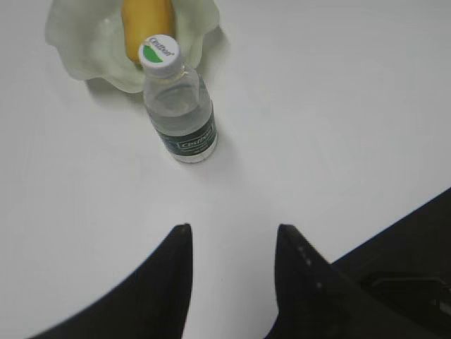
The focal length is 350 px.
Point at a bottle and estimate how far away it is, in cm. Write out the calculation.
Pixel: (177, 102)
Edge pixels: (147, 110), (205, 87)
Span in the image = sqrt((205 - 147)^2 + (110 - 87)^2) = 62 px
Actual span: about 5.6 cm
Distance from the camera = focal length * actual span / span in the image = 350 * 5.6 / 62 = 31.6 cm
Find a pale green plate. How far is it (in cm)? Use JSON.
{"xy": [85, 30], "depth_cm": 46.8}
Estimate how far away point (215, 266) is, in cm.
36.1
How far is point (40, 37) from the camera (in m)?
0.493
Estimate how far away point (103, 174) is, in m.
0.408
